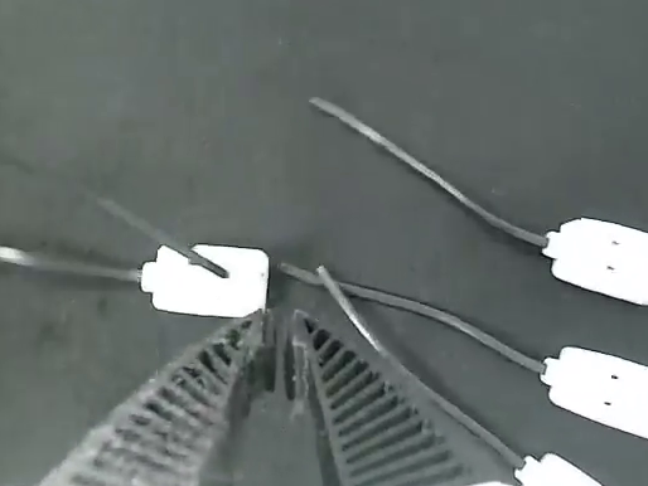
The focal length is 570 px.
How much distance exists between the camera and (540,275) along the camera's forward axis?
272 mm

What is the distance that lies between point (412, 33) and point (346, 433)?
23.8cm

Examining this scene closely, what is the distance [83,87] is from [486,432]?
0.25m

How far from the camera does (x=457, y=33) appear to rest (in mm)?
287

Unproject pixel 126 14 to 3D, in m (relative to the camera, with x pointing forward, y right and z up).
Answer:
(0.284, -0.098, 0.113)

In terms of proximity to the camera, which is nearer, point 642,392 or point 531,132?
point 642,392

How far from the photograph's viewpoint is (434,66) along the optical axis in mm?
285

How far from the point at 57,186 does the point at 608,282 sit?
0.26 m

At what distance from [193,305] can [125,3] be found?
0.15 m

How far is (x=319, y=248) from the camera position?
0.888 feet

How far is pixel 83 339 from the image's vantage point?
10.34 inches

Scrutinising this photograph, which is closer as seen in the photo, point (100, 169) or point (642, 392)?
point (642, 392)

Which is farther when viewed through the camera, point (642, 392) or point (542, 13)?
point (542, 13)

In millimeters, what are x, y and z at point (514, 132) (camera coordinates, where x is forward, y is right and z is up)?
(281, 92, 53)

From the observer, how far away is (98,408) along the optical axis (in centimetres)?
25.9

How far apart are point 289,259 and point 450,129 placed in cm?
10.1

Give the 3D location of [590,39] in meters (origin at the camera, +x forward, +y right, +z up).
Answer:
(0.289, 0.132, 0.101)

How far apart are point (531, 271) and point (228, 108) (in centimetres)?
16.4

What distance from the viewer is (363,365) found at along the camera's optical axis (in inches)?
4.52

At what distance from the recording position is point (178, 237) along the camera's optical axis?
0.885 ft

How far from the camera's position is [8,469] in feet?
0.84
